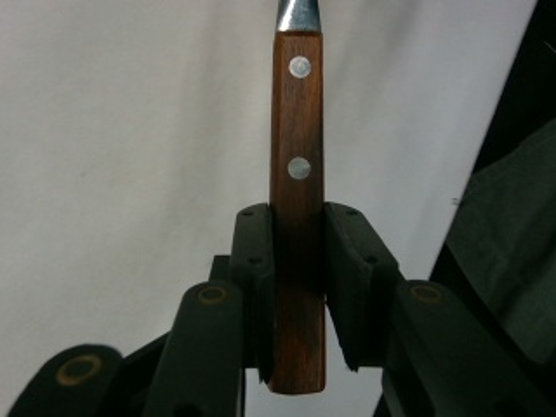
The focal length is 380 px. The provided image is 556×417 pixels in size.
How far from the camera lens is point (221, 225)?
144mm

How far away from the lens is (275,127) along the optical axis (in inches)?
3.48

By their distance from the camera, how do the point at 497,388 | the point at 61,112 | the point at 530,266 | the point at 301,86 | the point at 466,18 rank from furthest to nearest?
the point at 530,266, the point at 466,18, the point at 61,112, the point at 301,86, the point at 497,388

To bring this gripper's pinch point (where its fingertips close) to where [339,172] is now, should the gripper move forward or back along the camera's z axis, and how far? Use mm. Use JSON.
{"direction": "forward", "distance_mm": 41}

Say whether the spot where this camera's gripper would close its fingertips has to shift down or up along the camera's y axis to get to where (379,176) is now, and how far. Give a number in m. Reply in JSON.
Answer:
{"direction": "up", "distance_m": 0.020}

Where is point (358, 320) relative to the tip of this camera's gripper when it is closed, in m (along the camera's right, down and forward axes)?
(0.009, 0.015, -0.041)

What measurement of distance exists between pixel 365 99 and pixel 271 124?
0.080m

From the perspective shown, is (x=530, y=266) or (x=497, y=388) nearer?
(x=497, y=388)

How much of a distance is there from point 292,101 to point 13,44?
0.110 metres

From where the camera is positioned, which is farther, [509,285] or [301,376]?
[509,285]

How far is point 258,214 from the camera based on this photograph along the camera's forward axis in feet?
0.301

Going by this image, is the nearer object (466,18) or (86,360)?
(86,360)

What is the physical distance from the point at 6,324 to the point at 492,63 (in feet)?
0.727

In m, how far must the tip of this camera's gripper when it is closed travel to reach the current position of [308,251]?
0.024

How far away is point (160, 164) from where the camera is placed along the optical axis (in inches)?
5.47

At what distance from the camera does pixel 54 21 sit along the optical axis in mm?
130

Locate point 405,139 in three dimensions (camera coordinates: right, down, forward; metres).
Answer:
(0.053, -0.029, 0.160)

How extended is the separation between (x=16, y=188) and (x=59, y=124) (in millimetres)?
27

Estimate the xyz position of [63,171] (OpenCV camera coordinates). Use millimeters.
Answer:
(-77, -13, 132)

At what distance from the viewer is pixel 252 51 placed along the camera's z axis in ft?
0.477

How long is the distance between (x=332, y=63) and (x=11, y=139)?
0.405 ft

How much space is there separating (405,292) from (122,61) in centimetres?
12.5

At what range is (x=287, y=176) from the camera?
8.9 cm

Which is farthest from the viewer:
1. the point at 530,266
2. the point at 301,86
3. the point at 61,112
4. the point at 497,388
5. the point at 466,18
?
the point at 530,266

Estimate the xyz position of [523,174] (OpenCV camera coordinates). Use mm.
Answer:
(154, -21, 240)

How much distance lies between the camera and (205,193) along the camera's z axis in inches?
5.62

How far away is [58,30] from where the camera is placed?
13.0 cm
